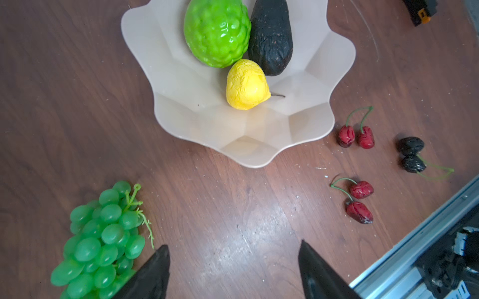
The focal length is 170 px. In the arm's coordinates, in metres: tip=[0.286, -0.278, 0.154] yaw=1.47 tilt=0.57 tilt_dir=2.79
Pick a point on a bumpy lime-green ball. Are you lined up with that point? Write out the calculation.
Bumpy lime-green ball: at (217, 29)
Spot straight below the gripper: (218, 202)
Gap right in the image ≈ -0.007 m
Gap up in the image ≈ 0.180 m
Image right, in the arm's axes = (cos(yaw), sin(yaw)) = (cos(1.47), sin(1.47)) = (0.101, 0.995)
Image up, in the arm's axes = (-sin(yaw), cos(yaw)) = (-0.995, 0.101)
Move = gap right × image right + gap up × image up = -0.007 × (0.101, 0.995) + 0.180 × (-0.995, 0.101) = (-0.180, 0.011) m
New position = tip + move = (0.286, -0.278) + (-0.180, 0.011) = (0.106, -0.267) m
Distance to move = √((-0.180)² + 0.011²) = 0.180 m
Lined up (within 0.02 m)? 0.180 ≥ 0.02, so no
